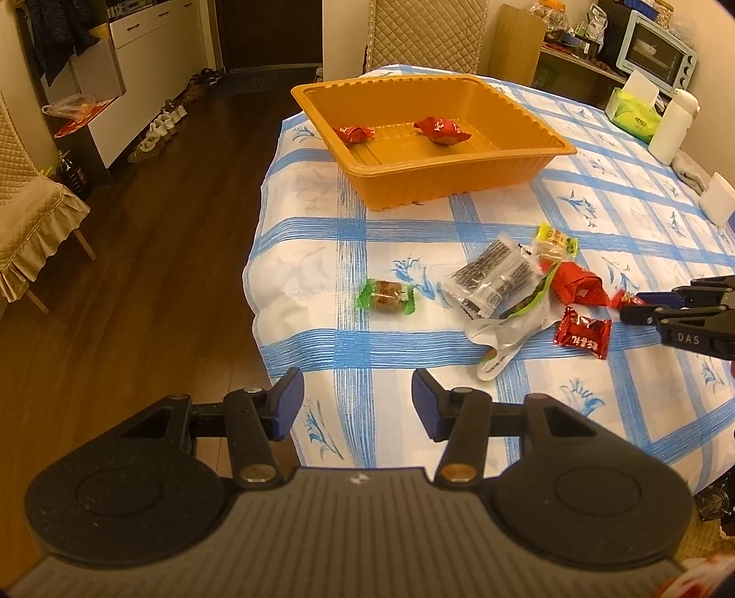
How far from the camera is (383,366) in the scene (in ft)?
0.74

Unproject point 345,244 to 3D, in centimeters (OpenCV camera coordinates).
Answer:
(-1.1, -3.9, 28.9)

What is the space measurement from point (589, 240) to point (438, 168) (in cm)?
19.5

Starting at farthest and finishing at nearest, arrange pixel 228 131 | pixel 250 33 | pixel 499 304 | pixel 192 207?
pixel 250 33 > pixel 228 131 > pixel 192 207 > pixel 499 304

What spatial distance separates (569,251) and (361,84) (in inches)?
12.17

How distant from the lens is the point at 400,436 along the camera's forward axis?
199 mm

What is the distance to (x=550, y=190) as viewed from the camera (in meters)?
0.36

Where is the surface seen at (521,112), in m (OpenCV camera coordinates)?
(0.204, -0.225, 0.354)

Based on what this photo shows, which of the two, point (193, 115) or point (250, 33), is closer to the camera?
point (193, 115)

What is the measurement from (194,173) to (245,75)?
158.0 cm

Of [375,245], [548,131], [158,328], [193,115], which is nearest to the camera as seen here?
[375,245]

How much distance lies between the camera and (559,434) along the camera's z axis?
0.07 metres

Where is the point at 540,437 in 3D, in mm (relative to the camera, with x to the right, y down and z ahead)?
(43, 35, 68)

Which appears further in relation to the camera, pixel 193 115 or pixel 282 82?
pixel 282 82

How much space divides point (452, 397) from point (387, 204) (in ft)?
0.79

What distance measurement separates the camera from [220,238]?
4.263ft

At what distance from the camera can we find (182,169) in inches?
62.93

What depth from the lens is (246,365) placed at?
99.8 centimetres

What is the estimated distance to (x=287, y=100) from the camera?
209.9cm

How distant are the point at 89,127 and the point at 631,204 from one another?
214.8 centimetres

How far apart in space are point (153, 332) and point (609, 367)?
1.24m

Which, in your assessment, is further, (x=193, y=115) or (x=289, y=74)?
(x=289, y=74)

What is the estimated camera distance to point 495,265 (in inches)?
10.04
